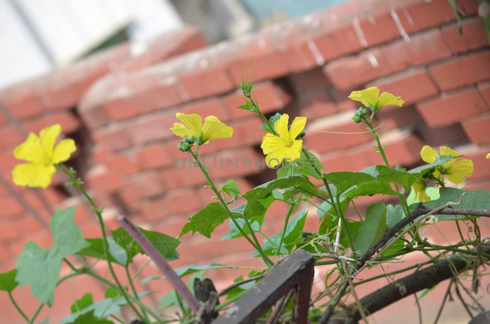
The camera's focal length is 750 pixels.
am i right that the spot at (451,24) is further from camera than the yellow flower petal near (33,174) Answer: yes
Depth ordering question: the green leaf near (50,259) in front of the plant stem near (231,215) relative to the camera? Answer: no
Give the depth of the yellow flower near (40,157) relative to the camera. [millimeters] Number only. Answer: 810
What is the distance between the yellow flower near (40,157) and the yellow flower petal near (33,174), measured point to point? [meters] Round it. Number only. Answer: 0.02
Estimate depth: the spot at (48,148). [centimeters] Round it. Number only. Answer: 81
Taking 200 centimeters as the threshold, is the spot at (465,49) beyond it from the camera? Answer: no
